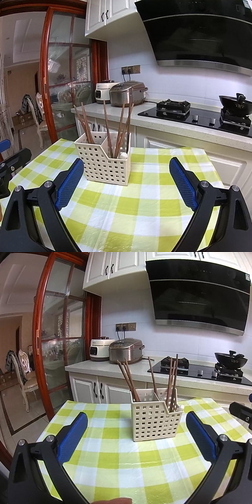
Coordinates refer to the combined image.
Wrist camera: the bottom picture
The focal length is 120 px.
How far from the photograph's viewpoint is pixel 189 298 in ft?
2.355

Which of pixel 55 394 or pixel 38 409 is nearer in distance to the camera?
pixel 55 394

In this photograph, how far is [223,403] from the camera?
52.7cm

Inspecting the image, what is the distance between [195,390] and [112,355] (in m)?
0.708

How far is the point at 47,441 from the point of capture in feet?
0.216

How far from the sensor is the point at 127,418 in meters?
0.456

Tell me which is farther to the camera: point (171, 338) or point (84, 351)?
point (84, 351)

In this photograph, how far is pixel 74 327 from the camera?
1240 millimetres

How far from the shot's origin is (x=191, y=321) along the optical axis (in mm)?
861

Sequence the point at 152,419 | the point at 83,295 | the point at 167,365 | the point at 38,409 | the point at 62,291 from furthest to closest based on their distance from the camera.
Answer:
1. the point at 38,409
2. the point at 83,295
3. the point at 62,291
4. the point at 167,365
5. the point at 152,419

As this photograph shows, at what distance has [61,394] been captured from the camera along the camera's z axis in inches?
47.38

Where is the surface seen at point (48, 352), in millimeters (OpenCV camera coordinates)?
(-765, -241, 972)

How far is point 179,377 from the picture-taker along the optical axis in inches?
25.10

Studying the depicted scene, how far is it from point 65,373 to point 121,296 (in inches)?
43.14

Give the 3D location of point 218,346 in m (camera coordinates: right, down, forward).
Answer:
(0.905, -0.317, 0.884)

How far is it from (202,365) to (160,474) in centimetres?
103.5

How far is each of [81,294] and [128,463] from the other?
1.647m
